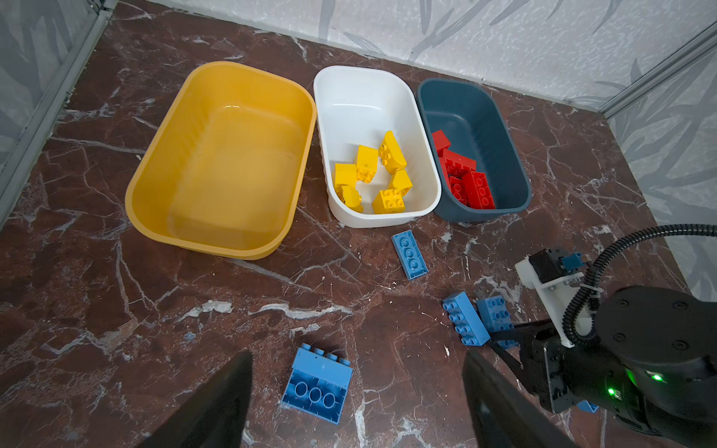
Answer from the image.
**Question:** Which direction, right or left, would a robot push the yellow tub @ 215,185 to get it to the white tub @ 364,98?
**Answer:** right

**Question:** Moving the yellow wedge brick @ 389,150 toward the yellow tub @ 215,185: is that a move to the left or to the right in this view?
**Answer:** left

**Question:** If I nudge the gripper to the left, will it move toward the chunky blue brick @ 404,241?
**Answer:** Nope.

**Question:** In the image, to move the yellow wedge brick @ 389,150 to the chunky blue brick @ 404,241, is the direction down or up?
**Answer:** down

